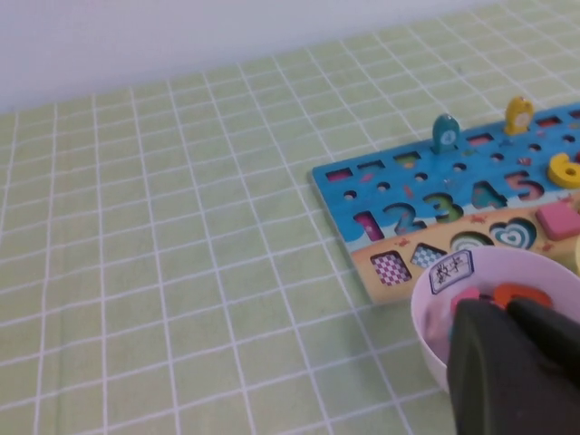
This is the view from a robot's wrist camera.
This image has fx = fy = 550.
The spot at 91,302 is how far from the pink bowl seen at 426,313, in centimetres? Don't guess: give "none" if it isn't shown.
27.1

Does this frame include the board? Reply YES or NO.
YES

